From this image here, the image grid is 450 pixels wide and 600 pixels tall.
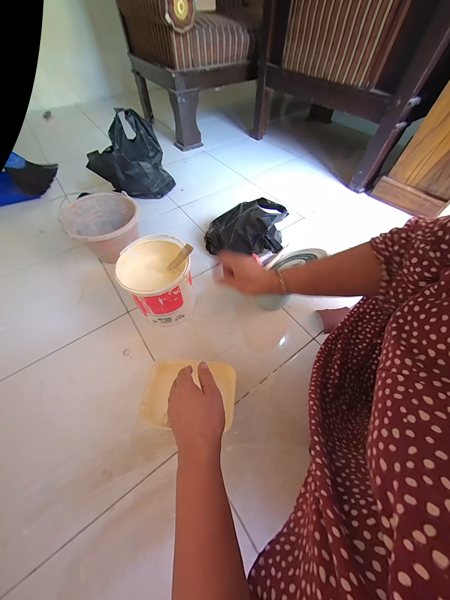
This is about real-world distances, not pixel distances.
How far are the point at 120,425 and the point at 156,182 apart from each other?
2.963ft

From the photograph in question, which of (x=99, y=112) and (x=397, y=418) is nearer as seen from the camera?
(x=397, y=418)

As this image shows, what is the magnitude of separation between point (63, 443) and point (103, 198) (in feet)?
2.371

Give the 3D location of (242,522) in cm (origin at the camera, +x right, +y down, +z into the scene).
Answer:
(3.3, 41.9, 38.2)

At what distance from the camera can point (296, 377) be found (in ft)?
1.717

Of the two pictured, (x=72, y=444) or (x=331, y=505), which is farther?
(x=72, y=444)

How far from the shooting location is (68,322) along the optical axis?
641mm

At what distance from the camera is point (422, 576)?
0.370 ft

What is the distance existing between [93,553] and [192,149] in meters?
1.550

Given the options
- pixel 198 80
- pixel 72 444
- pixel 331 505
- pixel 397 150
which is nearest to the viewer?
pixel 331 505

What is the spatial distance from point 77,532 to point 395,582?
0.523 m

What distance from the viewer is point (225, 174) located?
1.007m

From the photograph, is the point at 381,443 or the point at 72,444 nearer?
the point at 381,443

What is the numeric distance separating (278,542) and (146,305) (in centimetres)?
46.3

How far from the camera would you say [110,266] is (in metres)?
0.711

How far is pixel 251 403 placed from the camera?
49.2 cm

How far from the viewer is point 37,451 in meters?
0.445

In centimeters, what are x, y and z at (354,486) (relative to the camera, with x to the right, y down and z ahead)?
(14.5, 20.9, 22.8)

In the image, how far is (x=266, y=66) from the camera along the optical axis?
3.129ft

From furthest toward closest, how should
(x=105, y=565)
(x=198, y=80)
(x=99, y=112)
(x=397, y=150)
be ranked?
1. (x=99, y=112)
2. (x=397, y=150)
3. (x=198, y=80)
4. (x=105, y=565)

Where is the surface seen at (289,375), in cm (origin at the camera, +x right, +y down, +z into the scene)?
(16.7, 19.6, 52.9)

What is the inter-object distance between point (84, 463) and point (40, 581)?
15.7cm

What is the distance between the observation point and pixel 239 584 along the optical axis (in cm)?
17.5
